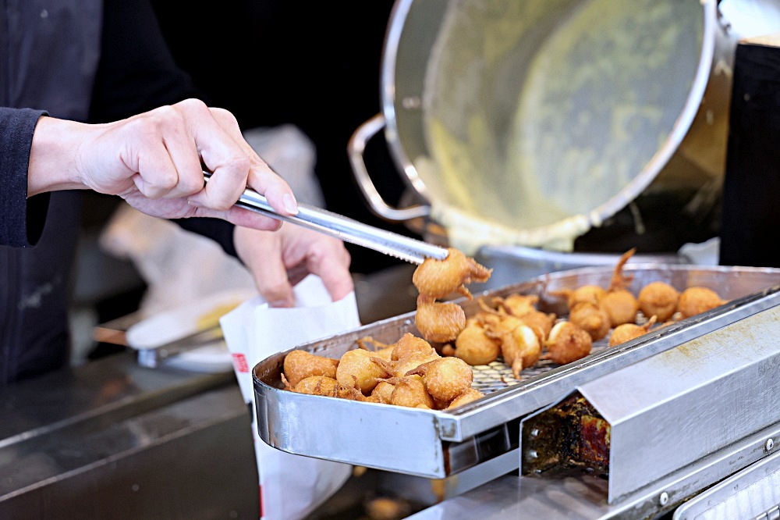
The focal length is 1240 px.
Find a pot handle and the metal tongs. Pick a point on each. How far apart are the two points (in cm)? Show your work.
Pot handle: pixel (366, 179), depth ≈ 134.3 cm
Metal tongs: pixel (345, 229), depth ≈ 86.7 cm
Gap across the image ≈ 6.7 cm
Depth gap = 134.3 - 86.7 = 47.6 cm
Distance = √(gap across the image² + depth gap²) = √(6.7² + 47.6²) = 48.1 cm
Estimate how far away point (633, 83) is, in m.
1.297
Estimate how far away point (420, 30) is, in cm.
136.8
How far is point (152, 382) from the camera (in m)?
1.216
